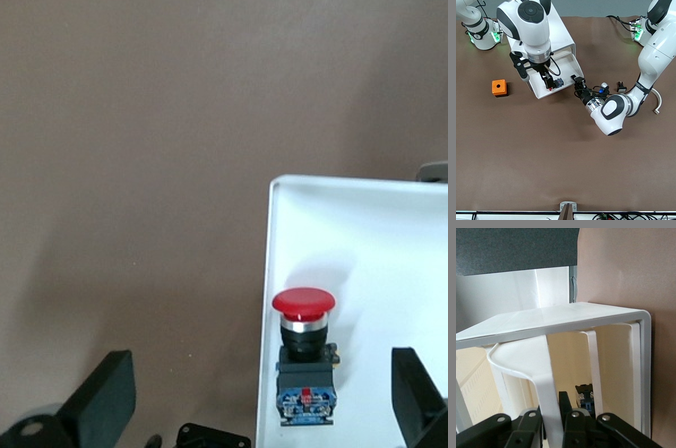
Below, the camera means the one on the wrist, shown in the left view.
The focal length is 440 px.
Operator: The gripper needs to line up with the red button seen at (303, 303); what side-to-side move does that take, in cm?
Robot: 2 centimetres right or so.
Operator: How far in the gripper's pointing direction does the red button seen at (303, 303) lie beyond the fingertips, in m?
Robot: Around 0.08 metres forward.
